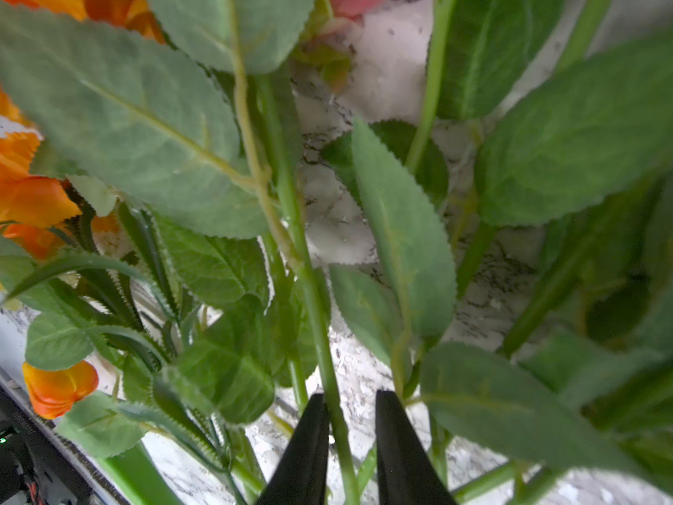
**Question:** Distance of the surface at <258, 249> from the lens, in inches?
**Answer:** 4.2

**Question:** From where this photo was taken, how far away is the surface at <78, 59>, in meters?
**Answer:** 0.063

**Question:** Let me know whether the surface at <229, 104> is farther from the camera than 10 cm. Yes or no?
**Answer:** no

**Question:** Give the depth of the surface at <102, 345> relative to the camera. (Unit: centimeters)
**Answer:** 14.7

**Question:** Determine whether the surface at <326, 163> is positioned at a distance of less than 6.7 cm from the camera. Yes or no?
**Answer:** no

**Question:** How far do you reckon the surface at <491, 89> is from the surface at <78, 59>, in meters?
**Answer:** 0.098

